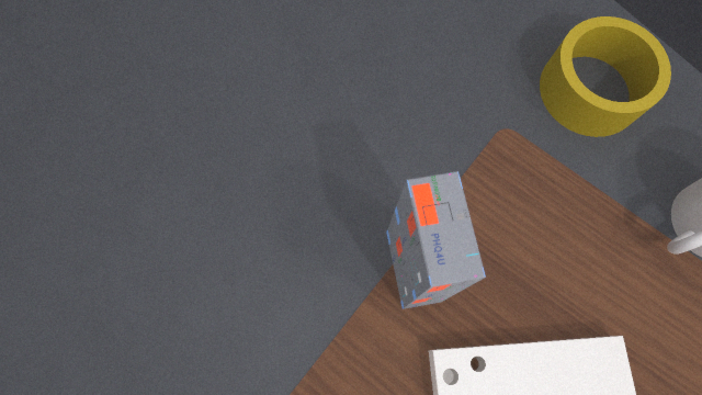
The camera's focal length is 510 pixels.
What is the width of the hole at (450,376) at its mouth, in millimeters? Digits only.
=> 12
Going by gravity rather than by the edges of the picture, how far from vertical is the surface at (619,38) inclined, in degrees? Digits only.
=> 0
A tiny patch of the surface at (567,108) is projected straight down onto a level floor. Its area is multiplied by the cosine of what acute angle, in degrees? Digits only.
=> 90
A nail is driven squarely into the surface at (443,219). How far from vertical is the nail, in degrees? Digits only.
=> 0
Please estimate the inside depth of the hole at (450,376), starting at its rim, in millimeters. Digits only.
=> 17
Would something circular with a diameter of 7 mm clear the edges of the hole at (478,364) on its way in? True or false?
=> true
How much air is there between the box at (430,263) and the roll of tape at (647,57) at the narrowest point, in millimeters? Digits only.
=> 166
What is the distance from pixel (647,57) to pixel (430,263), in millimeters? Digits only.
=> 318
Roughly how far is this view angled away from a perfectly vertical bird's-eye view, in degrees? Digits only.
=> 18
